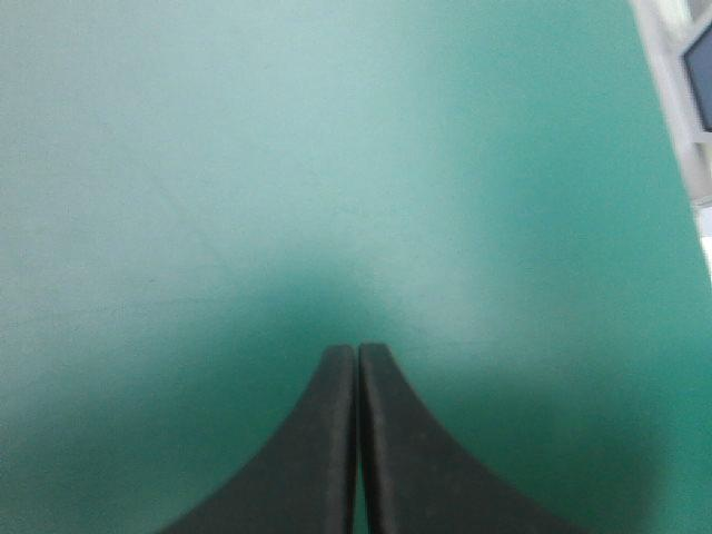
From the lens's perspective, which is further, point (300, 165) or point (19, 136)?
point (300, 165)

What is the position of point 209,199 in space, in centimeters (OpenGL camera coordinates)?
(-7.6, 2.2, -29.7)

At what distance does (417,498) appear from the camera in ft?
0.212

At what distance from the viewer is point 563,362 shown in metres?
0.451

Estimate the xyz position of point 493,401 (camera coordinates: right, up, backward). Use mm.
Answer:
(100, -115, -392)

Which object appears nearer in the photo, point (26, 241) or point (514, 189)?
point (26, 241)

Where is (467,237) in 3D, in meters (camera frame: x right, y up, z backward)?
(0.090, 0.002, -0.424)

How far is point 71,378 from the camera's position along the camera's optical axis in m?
0.233

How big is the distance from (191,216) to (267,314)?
0.216ft

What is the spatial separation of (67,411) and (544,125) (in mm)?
471

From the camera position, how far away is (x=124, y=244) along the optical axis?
26.3 cm

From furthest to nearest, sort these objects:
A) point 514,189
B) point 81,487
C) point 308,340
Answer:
point 514,189 → point 308,340 → point 81,487

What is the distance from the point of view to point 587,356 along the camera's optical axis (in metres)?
0.469

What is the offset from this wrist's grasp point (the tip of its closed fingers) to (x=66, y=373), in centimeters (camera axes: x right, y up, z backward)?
(-12.1, -2.4, -11.2)

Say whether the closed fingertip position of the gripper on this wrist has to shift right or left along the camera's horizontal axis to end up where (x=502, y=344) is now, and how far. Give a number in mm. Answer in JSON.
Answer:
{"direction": "right", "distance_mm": 112}

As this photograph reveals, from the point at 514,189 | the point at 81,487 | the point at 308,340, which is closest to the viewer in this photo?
the point at 81,487

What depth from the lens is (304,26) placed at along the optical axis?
0.374 meters

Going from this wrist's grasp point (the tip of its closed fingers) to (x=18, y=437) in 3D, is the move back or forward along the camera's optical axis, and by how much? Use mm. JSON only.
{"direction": "forward", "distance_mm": 95}

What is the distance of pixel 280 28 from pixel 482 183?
0.202 m

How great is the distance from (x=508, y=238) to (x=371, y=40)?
193 millimetres

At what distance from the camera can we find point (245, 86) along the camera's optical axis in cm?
33.1

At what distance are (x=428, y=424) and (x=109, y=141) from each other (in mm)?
241

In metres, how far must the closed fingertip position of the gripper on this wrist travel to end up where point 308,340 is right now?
0.193

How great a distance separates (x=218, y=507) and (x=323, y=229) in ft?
0.911

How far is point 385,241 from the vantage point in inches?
14.50

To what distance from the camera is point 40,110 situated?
0.255m

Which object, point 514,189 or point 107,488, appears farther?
point 514,189
